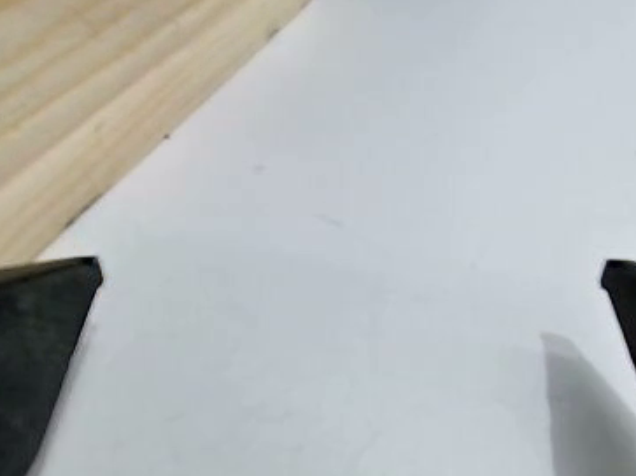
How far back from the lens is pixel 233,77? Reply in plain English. The depth is 7.7 in.
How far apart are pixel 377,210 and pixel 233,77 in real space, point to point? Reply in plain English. approx 3.6 in
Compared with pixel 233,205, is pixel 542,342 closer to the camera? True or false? true
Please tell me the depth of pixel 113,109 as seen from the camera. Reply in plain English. About 5.6 in.
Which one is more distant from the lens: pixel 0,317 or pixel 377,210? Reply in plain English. It would be pixel 377,210.
